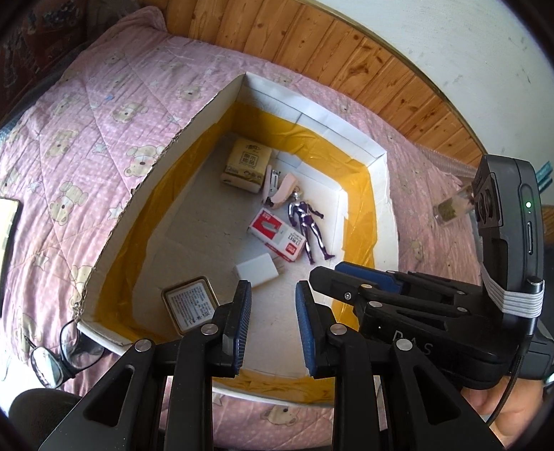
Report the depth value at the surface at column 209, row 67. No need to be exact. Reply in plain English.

From the viewpoint of this photo, the surface at column 209, row 67 is 394 mm away.

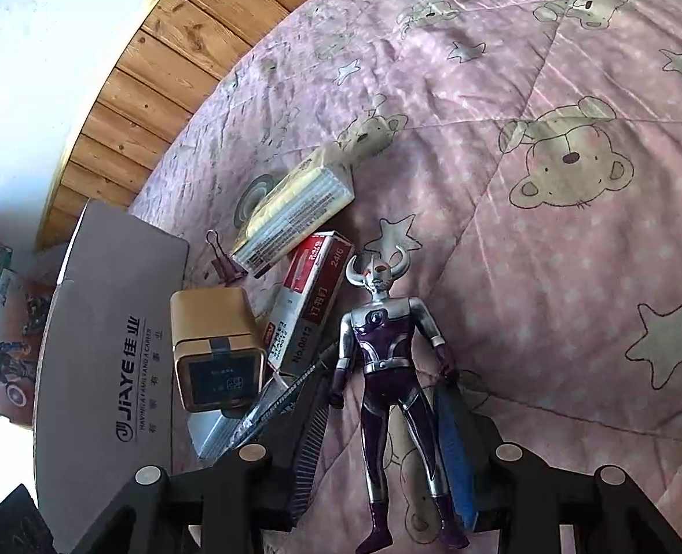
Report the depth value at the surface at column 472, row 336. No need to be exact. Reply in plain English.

From the viewpoint of this photo, the surface at column 472, row 336 is 124 mm away.

